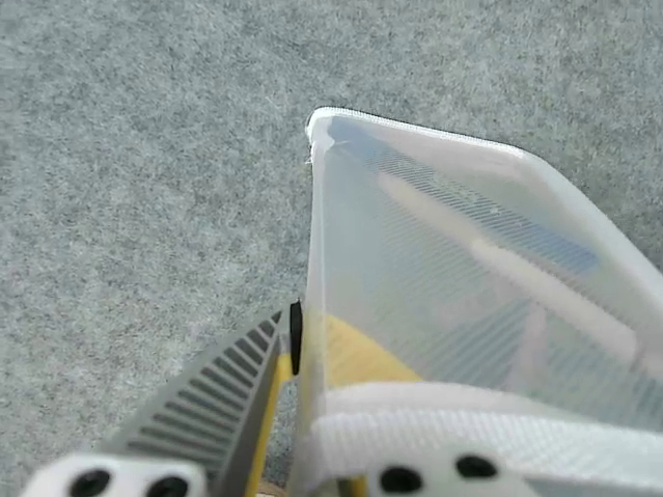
(1) What's the depth to the spot at pixel (447, 121)?
Solution: 26.5 cm
(2) how far the spot at pixel (221, 329) from the spot at pixel (587, 130)
Solution: 23.8 cm
(3) How far off is the spot at pixel (640, 175) from whoever took this picture?
Solution: 28.5 cm
(4) Estimate how far from the lens the spot at pixel (587, 130) is.
Solution: 27.7 cm
(5) Could you estimate how far the spot at pixel (177, 235) is from the camera?
Solution: 25.3 cm
(6) How far do you reckon the spot at pixel (533, 47) is from the spot at pixel (177, 235)?
Solution: 22.2 cm
(7) please estimate depth for the spot at pixel (533, 47)
Solution: 26.6 cm
